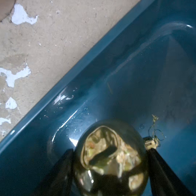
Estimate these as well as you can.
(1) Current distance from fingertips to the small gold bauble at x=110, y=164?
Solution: 2.2 cm
